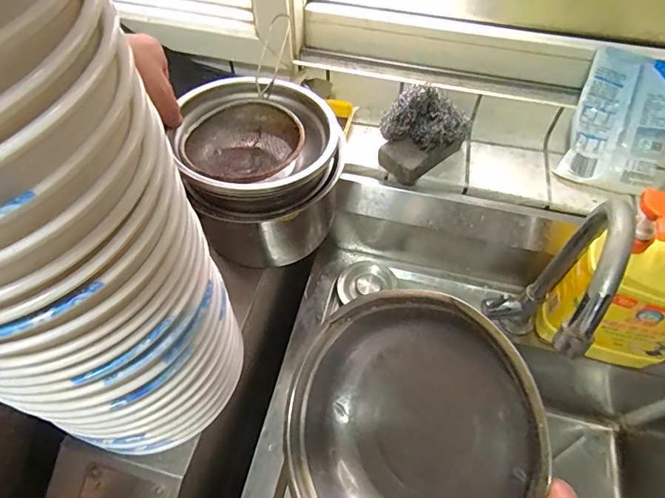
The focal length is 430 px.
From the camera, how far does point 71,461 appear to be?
1.292ft

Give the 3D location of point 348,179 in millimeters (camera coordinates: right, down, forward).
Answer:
(20, -89, 557)

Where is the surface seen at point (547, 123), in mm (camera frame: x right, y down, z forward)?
(273, -160, 551)

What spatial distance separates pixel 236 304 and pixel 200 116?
0.200 m

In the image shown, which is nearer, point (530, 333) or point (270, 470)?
point (270, 470)

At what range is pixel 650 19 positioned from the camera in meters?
0.501

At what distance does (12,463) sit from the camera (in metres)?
0.386

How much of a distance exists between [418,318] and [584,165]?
0.304 meters

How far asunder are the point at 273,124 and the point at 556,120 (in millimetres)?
363

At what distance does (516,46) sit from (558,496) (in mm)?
507

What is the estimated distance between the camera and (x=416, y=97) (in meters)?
0.492

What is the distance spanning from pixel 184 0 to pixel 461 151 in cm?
40.5

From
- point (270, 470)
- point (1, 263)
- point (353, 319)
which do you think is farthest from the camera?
point (270, 470)

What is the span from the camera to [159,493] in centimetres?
37.4

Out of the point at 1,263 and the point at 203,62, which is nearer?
the point at 1,263

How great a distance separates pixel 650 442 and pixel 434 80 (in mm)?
656

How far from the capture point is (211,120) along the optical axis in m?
0.446

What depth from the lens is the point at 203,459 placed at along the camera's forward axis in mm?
509

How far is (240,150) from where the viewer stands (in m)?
0.451

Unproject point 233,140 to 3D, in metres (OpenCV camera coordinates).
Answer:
(-0.103, -0.113, 0.451)

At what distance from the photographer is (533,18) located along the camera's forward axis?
0.526 m

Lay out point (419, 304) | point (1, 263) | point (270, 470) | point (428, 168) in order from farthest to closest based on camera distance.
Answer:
point (428, 168) → point (270, 470) → point (419, 304) → point (1, 263)

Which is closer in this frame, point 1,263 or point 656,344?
point 1,263
